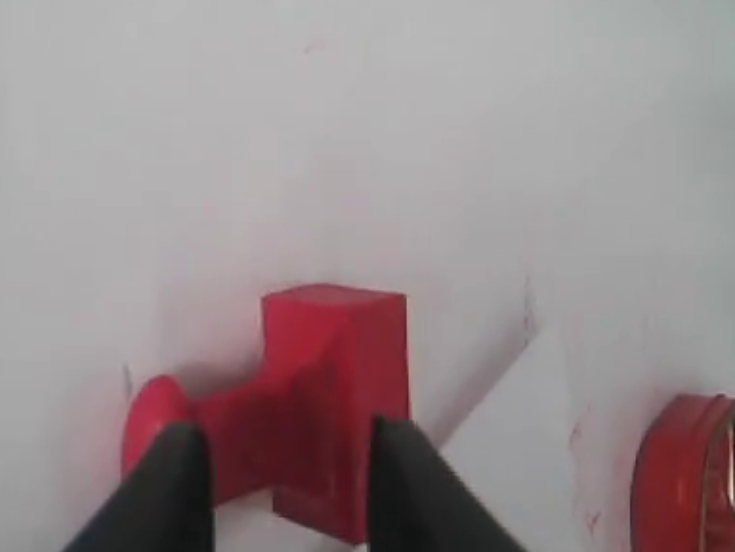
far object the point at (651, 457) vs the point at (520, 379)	the point at (651, 457)
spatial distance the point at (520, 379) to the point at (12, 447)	16 centimetres
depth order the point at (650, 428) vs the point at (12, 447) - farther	the point at (650, 428)
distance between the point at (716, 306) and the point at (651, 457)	12 centimetres
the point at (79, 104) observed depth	14 centimetres
